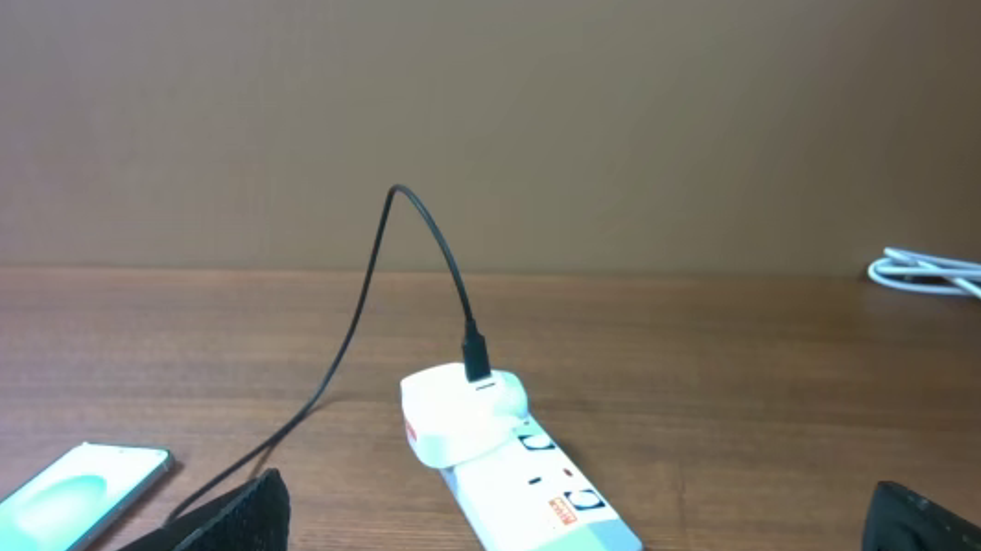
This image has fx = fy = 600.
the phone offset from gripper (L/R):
Left: 28.4 cm.
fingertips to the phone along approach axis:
17.7 cm.
